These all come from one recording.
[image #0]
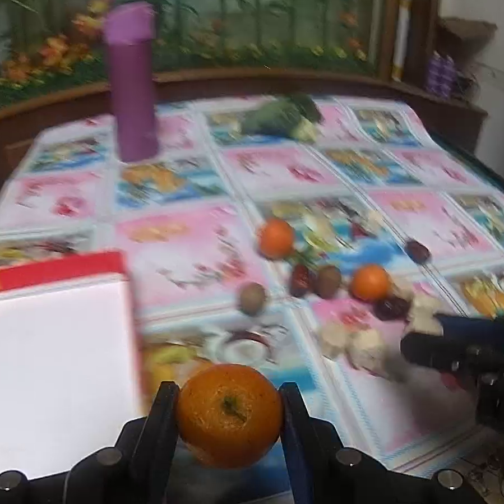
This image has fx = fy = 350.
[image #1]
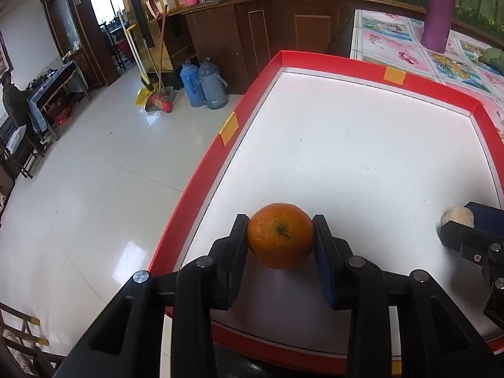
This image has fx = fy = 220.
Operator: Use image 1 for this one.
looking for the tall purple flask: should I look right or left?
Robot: right
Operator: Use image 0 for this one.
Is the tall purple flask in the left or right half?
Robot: left
